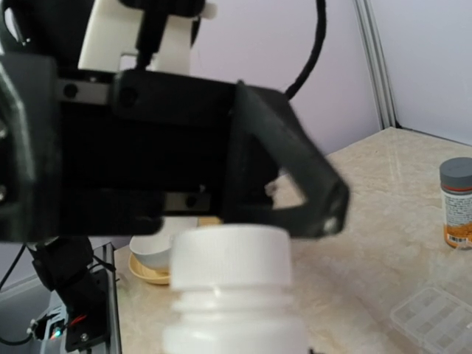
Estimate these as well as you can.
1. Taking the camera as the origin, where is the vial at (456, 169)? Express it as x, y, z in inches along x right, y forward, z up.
[10.4, 16.0, 0.3]
